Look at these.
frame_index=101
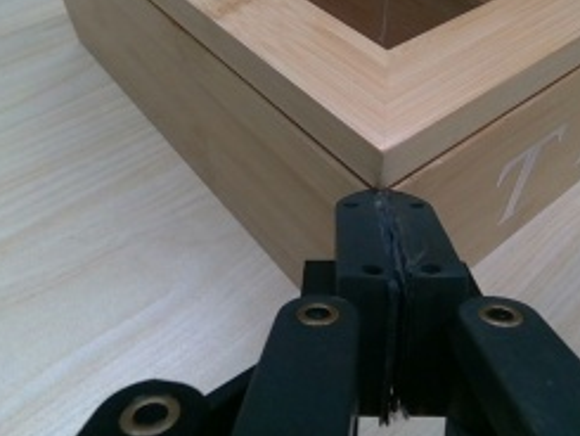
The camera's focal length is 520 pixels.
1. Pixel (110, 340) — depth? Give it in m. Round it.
Approx. 0.17 m
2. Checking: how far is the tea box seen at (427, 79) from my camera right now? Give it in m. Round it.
Approx. 0.10 m
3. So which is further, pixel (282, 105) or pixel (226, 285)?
Pixel (226, 285)
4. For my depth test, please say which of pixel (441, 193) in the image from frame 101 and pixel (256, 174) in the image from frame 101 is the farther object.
Pixel (256, 174) in the image from frame 101
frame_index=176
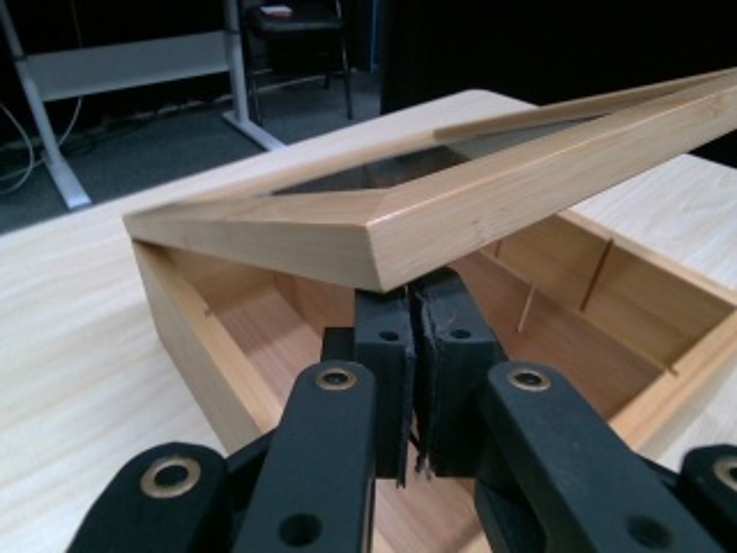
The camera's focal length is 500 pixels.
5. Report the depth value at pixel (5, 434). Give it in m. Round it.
Approx. 0.25 m
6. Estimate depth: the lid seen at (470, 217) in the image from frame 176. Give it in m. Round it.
Approx. 0.09 m
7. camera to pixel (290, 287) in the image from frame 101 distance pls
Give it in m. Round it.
Approx. 0.18 m
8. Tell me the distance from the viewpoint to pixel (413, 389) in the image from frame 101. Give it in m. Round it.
Approx. 0.08 m
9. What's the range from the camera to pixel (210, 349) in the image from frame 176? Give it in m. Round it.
Approx. 0.19 m
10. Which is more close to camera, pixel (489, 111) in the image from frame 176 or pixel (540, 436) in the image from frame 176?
Pixel (540, 436) in the image from frame 176
